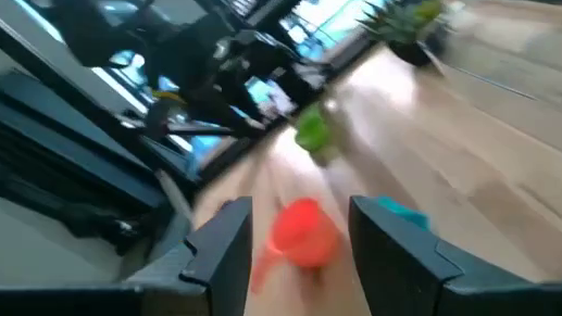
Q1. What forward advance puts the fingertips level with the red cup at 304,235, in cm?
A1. 26.8

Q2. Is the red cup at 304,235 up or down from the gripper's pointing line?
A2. down

